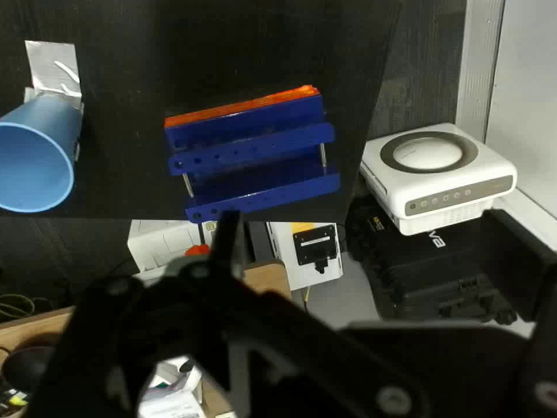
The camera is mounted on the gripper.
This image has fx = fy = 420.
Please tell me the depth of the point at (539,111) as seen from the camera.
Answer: 154.1 cm
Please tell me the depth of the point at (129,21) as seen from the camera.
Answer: 45.1 cm
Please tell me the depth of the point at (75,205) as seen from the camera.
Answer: 55.5 cm
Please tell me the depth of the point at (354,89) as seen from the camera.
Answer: 52.6 cm
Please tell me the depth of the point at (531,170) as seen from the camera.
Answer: 166.0 cm
